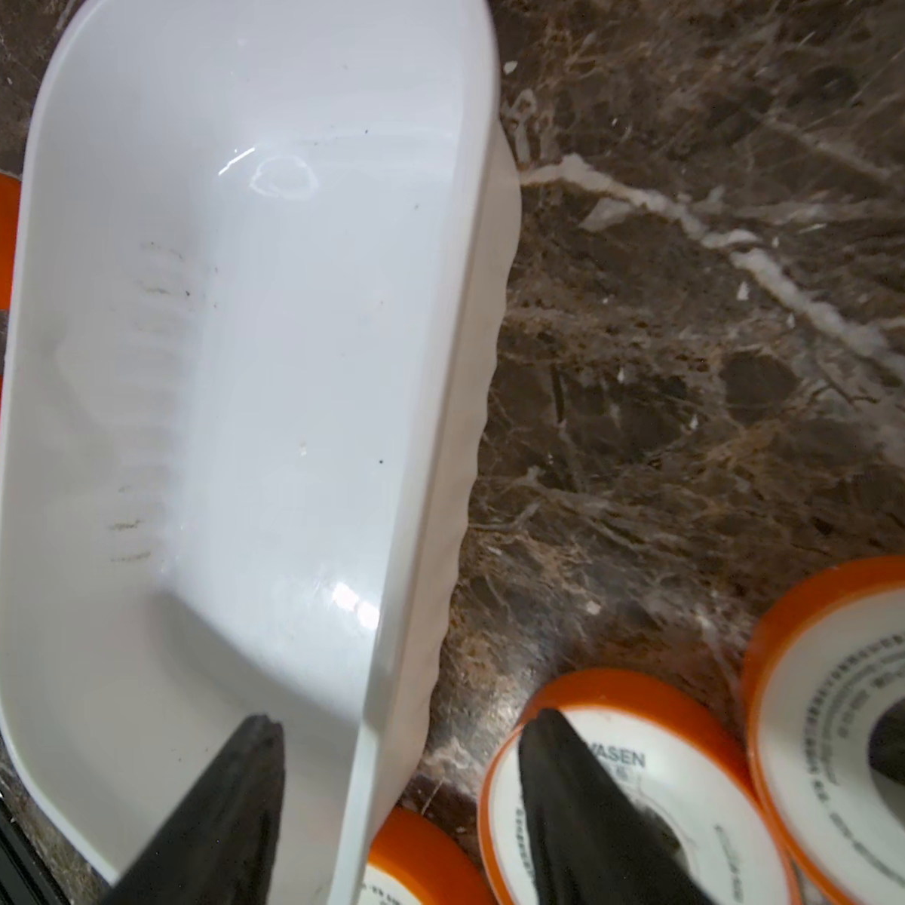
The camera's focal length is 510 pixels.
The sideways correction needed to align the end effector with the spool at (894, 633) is 3.9in right.
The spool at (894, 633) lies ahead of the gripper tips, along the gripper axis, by 0.6in.
